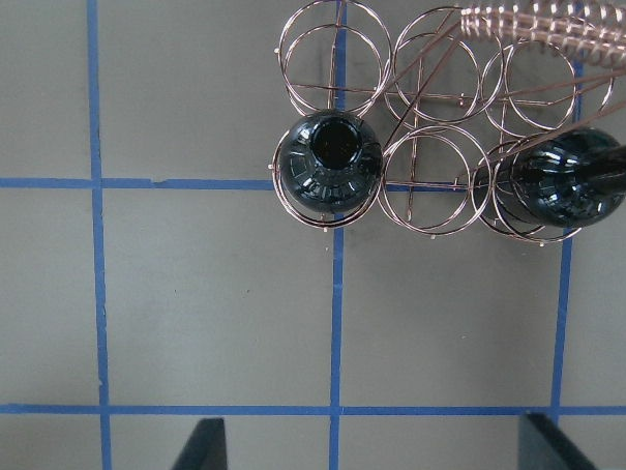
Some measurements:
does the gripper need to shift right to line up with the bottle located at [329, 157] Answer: no
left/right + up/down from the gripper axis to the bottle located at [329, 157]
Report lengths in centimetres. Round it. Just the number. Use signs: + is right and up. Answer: -1, 10
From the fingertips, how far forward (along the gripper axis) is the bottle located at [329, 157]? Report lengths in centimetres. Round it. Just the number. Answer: 8
